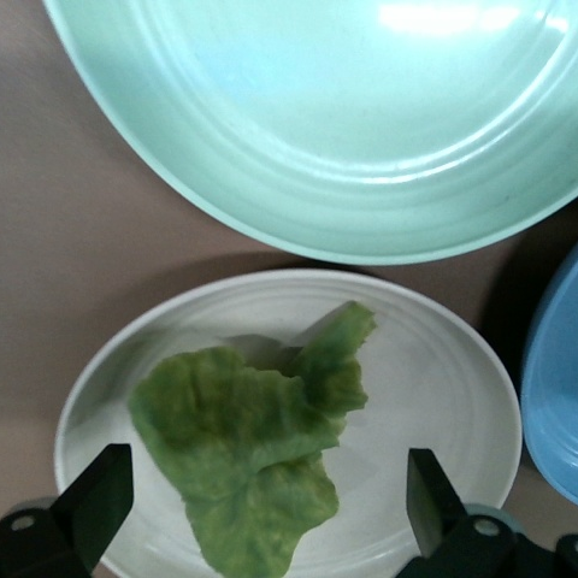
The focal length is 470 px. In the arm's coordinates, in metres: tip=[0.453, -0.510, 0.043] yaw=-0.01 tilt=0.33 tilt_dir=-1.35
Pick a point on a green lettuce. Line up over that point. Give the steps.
Green lettuce: at (253, 446)
Spot straight below the gripper: (269, 445)
Gap right in the image ≈ -0.006 m
Gap up in the image ≈ 0.001 m
Image right, in the arm's axes = (cos(yaw), sin(yaw)) = (cos(-0.01), sin(-0.01)) = (1.000, -0.010)
Image up, in the arm's axes = (-sin(yaw), cos(yaw)) = (0.010, 1.000)
Move = gap right · image right + gap up · image up = -0.006 · (1.000, -0.010) + 0.001 · (0.010, 1.000) = (-0.006, 0.001) m
Goal = tip + move = (0.453, -0.510) + (-0.006, 0.001) = (0.447, -0.509) m
Length of the move = √((-0.006)² + 0.001²) = 0.006 m
Lined up to begin with (within 0.02 m)? 0.006 < 0.02, so yes
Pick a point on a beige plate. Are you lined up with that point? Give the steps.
Beige plate: at (441, 373)
Spot straight below the gripper: (269, 445)
Gap right in the image ≈ 0.076 m
Gap up in the image ≈ 0.008 m
Image right, in the arm's axes = (cos(yaw), sin(yaw)) = (cos(-0.01), sin(-0.01)) = (1.000, -0.010)
Image up, in the arm's axes = (-sin(yaw), cos(yaw)) = (0.010, 1.000)
Move = gap right · image right + gap up · image up = 0.076 · (1.000, -0.010) + 0.008 · (0.010, 1.000) = (0.076, 0.007) m
Goal = tip + move = (0.453, -0.510) + (0.076, 0.007) = (0.529, -0.503) m
Length of the move = √(0.076² + 0.007²) = 0.076 m
Lined up (within 0.02 m)? 0.076 ≥ 0.02, so no
